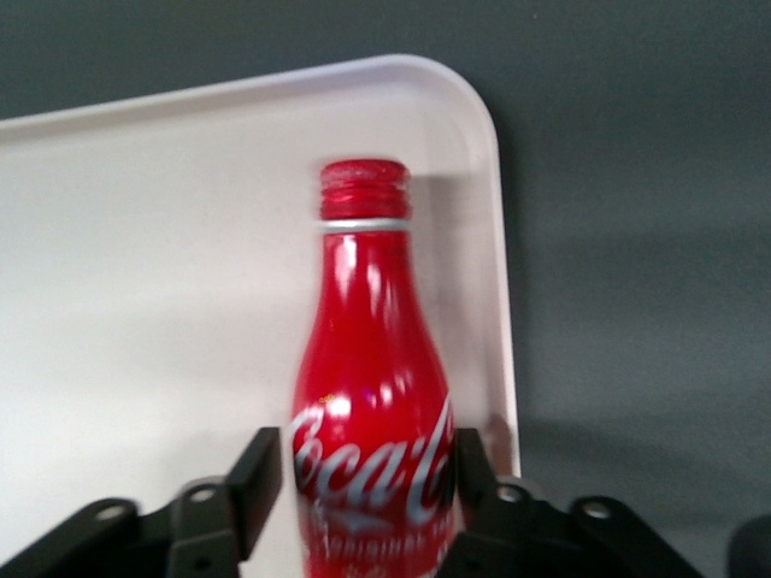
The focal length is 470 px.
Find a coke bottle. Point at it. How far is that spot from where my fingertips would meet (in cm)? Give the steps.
Where the fingertips would meet: at (362, 449), depth ≈ 15.5 cm
Coke bottle: at (372, 397), depth ≈ 12.0 cm
Ahead = object depth - fingertip depth = 12.0 - 15.5 = -3.5 cm
Right of the fingertips ≈ 0.5 cm
Down from the fingertips ≈ -2.5 cm
Distance = sqrt(ahead^2 + right^2 + down^2) = sqrt((-3.5)^2 + 0.5^2 + (-2.5)^2) = 4.3 cm
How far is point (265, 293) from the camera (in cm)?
18.0
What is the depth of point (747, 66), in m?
0.148
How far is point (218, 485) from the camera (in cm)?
11.2
